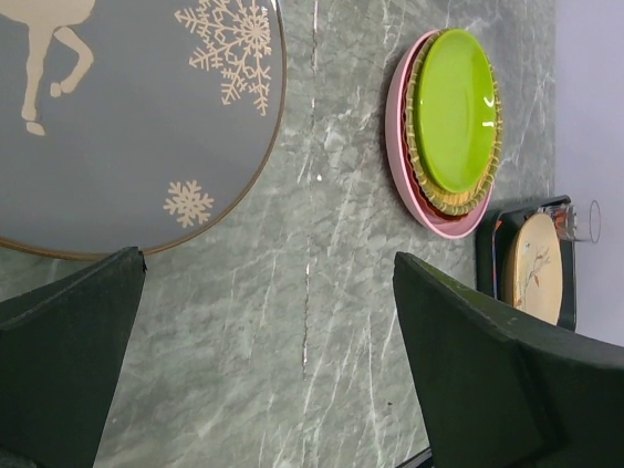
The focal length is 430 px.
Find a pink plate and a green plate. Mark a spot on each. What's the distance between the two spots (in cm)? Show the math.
Pink plate: at (459, 228), depth ~ 42.9 cm
Green plate: at (455, 105), depth ~ 41.5 cm
Offset across the image ~ 11.9 cm
Depth offset = 42.9 - 41.5 = 1.4 cm
Straight-line distance = sqrt(offset across the image**2 + depth offset**2) = sqrt(11.9**2 + 1.4**2) = 12.0 cm
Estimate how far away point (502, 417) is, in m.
0.074
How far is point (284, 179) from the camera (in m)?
0.303
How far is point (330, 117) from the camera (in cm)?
33.7
